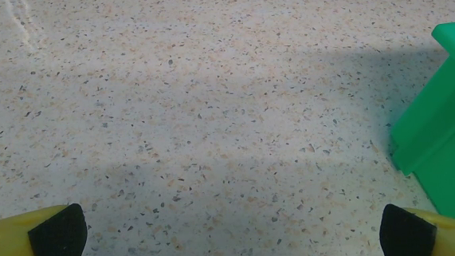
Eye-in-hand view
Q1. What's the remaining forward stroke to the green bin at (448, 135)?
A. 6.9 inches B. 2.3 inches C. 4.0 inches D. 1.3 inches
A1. B

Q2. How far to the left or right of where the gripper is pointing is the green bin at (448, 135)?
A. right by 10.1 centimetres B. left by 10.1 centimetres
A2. A

